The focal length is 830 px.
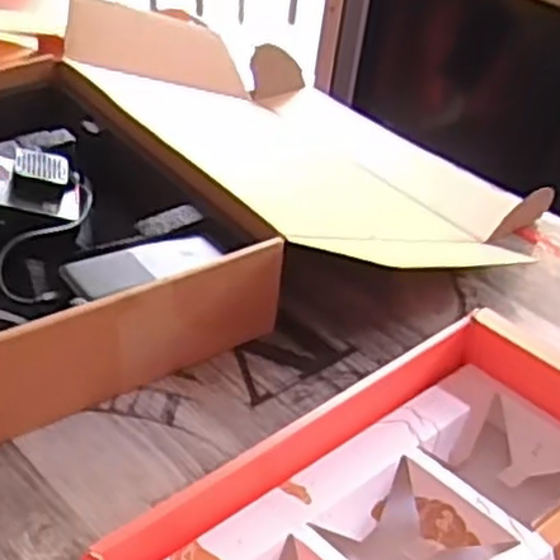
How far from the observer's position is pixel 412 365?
1.814ft

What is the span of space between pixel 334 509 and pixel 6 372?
219mm

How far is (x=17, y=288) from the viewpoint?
59.0 cm

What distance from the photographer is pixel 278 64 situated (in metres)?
1.005

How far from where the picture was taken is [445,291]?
0.723 m

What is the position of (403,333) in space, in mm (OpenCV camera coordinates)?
(98, 45, 670)

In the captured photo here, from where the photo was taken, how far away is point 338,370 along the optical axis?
62.6cm

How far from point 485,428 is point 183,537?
0.774 feet

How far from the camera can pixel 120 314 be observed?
0.544m

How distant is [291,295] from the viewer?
0.703m

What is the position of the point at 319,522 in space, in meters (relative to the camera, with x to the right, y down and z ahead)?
(0.023, 0.139, 0.462)

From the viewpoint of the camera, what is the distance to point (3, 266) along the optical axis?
0.585 meters

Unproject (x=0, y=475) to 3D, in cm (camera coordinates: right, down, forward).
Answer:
(-18.1, 12.6, 51.2)

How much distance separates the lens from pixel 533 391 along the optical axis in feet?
1.848

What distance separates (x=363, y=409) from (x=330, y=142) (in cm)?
51.3
